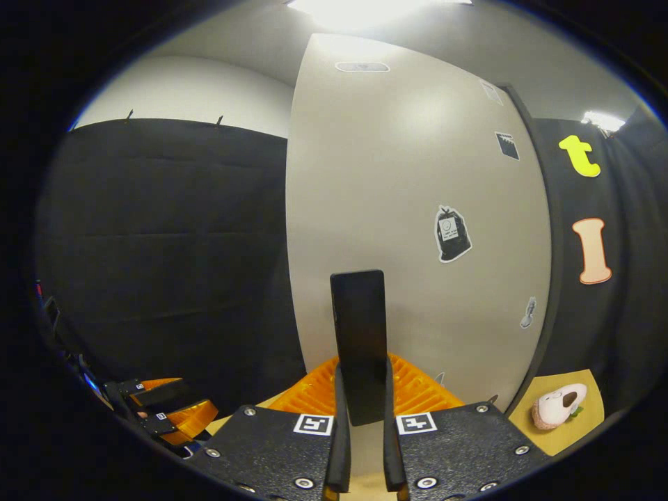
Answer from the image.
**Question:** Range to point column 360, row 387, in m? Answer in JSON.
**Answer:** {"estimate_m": 0.10}

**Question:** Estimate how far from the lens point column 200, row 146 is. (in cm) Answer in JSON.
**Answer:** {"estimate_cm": 98}

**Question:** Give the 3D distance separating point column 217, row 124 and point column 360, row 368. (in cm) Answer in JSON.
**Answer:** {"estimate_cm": 155}

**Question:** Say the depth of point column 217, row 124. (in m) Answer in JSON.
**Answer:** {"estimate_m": 1.05}

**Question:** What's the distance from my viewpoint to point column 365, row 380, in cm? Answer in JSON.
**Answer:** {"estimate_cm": 11}

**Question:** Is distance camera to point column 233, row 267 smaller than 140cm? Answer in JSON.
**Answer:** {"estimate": true}

